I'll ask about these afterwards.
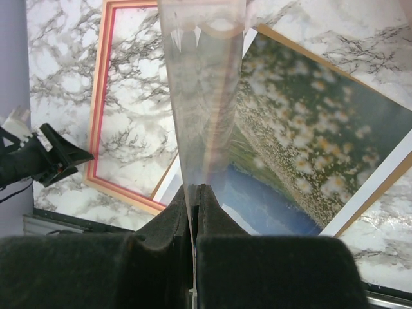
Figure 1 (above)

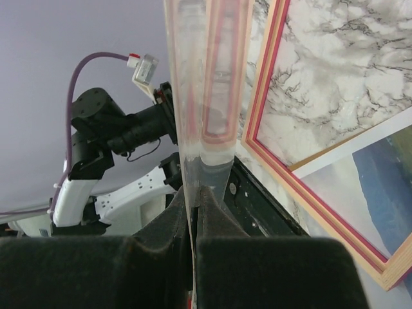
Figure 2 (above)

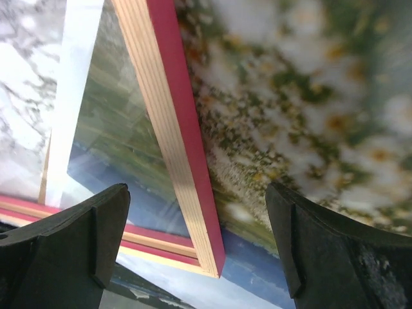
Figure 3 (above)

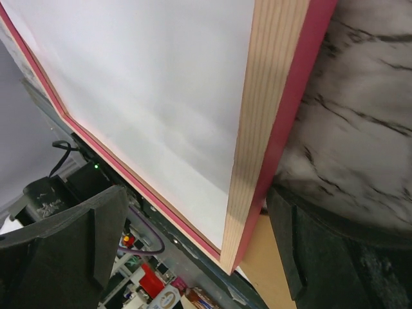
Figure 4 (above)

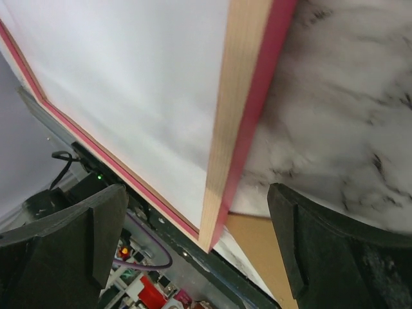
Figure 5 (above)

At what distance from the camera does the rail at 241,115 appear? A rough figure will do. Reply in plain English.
That's 11 centimetres.
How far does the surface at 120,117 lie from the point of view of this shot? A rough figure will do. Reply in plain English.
Depth: 25 centimetres.
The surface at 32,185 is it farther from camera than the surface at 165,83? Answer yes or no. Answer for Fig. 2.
Yes.
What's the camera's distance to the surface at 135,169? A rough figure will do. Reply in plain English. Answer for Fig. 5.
I'd say 32 centimetres.
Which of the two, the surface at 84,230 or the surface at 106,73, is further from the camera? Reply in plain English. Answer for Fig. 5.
My answer is the surface at 106,73.
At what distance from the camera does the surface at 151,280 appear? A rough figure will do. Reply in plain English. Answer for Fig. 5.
Depth: 96 centimetres.
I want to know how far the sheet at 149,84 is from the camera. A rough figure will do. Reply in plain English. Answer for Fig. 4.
The depth is 17 centimetres.
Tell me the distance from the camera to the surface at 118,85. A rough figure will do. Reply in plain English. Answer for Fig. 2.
Somewhere near 73 centimetres.
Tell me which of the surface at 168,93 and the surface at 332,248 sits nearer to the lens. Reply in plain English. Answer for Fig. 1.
The surface at 332,248 is the nearer one.
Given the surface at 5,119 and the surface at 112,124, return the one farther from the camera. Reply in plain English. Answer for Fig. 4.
The surface at 5,119 is further.
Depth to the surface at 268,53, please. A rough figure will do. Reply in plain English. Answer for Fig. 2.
42 centimetres, roughly.
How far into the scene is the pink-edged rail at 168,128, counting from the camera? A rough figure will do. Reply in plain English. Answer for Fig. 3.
12 centimetres or so.
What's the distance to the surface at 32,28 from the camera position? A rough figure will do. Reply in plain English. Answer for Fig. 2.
I'd estimate 58 centimetres.
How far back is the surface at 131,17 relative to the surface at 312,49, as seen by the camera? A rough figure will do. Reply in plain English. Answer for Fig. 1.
16 centimetres more distance.
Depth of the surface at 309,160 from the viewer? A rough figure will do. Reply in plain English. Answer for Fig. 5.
Depth: 13 centimetres.
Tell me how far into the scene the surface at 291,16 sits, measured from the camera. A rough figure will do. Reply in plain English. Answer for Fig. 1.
Close to 39 centimetres.
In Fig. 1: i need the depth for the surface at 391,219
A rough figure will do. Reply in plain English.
Looks like 35 centimetres.
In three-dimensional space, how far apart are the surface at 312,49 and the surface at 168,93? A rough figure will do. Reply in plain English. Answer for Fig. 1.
Best guess: 27 centimetres.
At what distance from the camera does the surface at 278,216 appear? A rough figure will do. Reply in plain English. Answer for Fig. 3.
Its depth is about 12 centimetres.
